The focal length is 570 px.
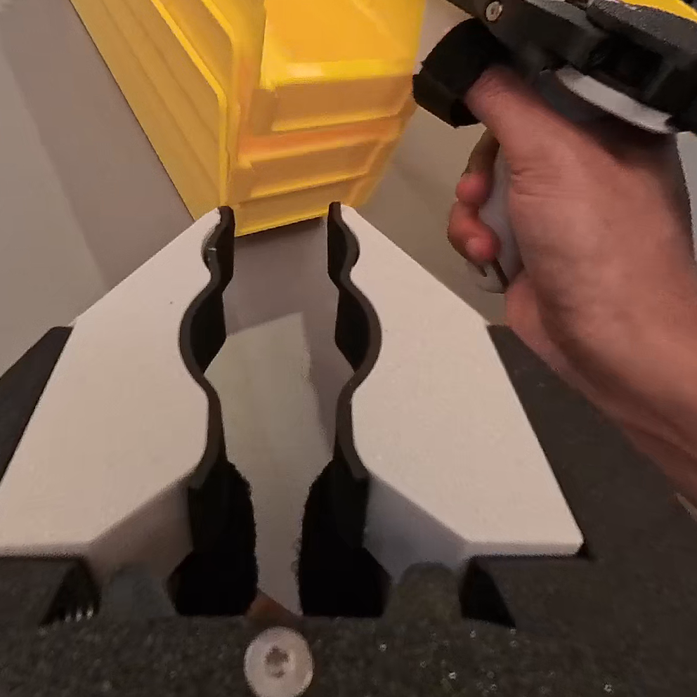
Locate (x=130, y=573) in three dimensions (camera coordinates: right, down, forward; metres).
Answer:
(-0.023, 0.023, 0.061)

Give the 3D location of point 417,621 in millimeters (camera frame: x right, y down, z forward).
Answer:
(6, 25, 58)

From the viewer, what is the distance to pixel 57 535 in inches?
2.52

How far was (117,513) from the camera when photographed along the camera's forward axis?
2.63 inches

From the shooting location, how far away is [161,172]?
0.31m

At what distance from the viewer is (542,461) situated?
0.258 ft

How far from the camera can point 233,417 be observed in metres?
0.26

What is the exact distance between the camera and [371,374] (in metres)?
0.09

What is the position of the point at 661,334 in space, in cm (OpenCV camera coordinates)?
(9.9, -0.7, 19.5)

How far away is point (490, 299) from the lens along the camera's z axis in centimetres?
35.4

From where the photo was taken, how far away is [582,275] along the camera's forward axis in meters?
0.20

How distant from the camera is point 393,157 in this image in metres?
0.40
